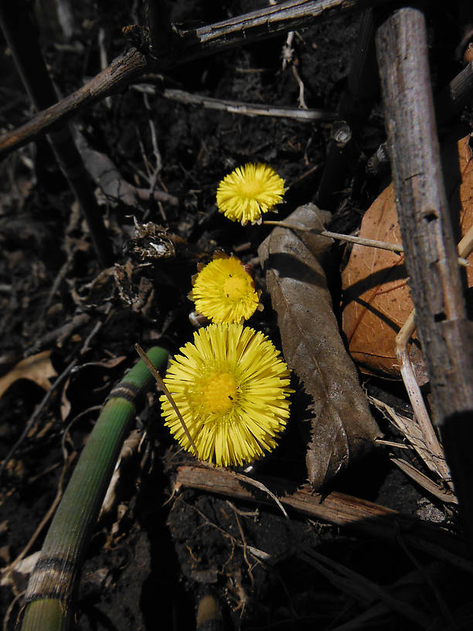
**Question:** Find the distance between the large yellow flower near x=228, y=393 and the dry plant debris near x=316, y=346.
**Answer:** Estimated: 2.4 centimetres.

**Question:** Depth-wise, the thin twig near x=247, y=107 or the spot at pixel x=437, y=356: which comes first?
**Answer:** Looks like the spot at pixel x=437, y=356.

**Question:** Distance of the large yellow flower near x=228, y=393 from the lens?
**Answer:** 9.7 centimetres, roughly.

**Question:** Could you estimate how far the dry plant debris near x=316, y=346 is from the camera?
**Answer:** Looks like 10.6 centimetres.

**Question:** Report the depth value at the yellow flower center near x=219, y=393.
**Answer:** Estimated at 9.7 centimetres.

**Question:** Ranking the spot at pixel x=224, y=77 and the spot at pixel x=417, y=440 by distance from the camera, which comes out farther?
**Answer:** The farther one is the spot at pixel x=224, y=77.

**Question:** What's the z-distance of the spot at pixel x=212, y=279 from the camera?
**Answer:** Estimated at 11.2 centimetres.

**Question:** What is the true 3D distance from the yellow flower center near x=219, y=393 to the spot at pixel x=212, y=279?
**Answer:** Approximately 2.9 centimetres.

